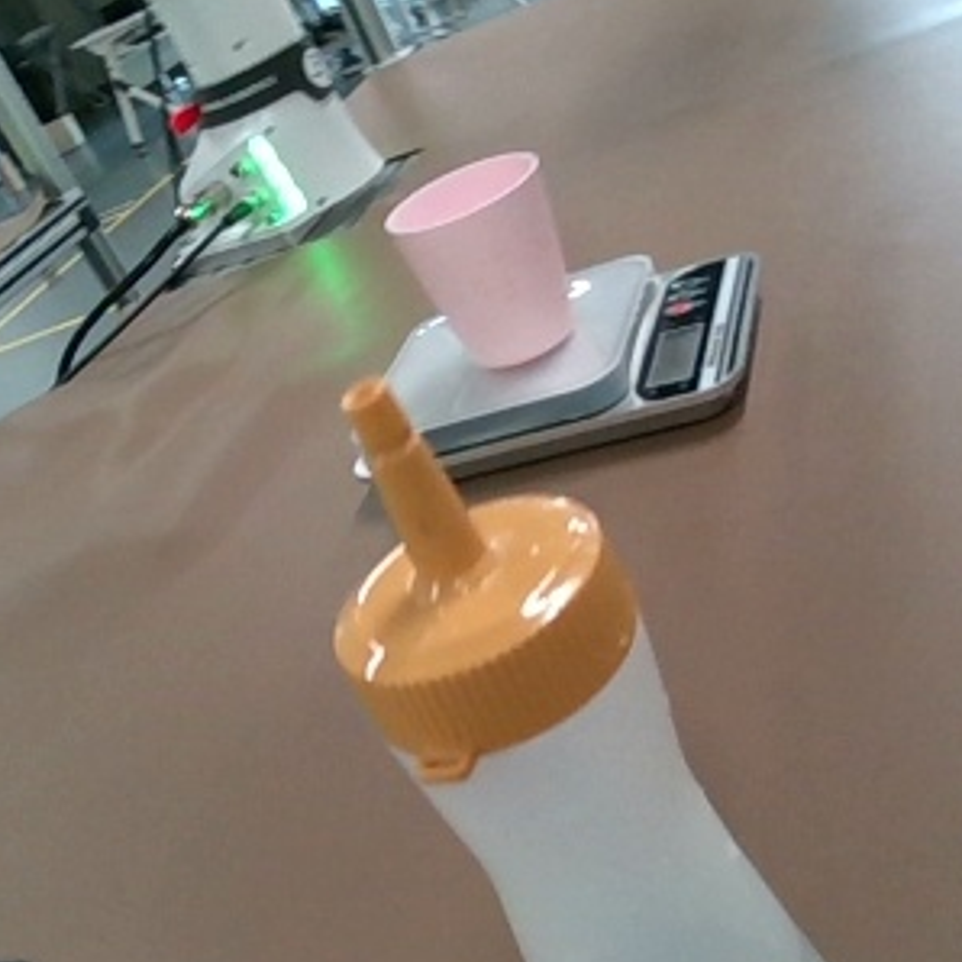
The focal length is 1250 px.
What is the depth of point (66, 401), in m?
1.041
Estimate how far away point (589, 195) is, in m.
0.915
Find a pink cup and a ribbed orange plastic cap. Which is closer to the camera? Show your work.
Pink cup: at (476, 237), depth ≈ 56.1 cm
Ribbed orange plastic cap: at (492, 624), depth ≈ 20.6 cm
Compare the depths: 20.6 < 56.1
Closer to the camera: ribbed orange plastic cap
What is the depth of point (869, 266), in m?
0.630
